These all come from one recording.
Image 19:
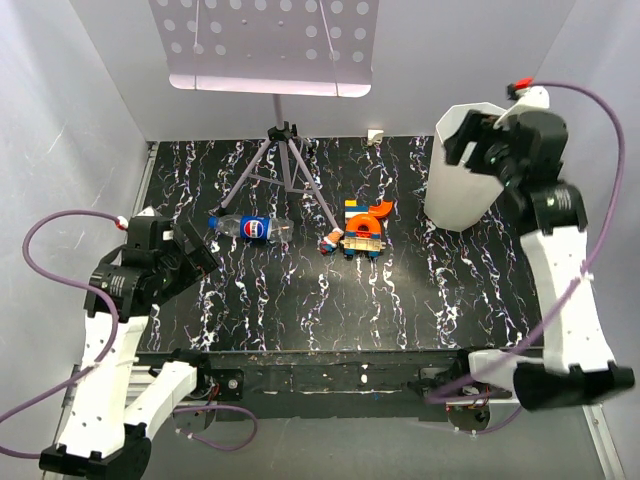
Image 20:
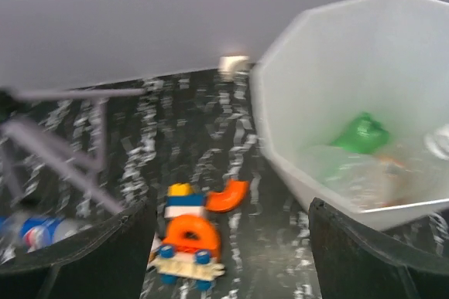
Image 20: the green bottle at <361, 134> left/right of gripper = right
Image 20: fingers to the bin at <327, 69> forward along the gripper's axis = 24.3cm
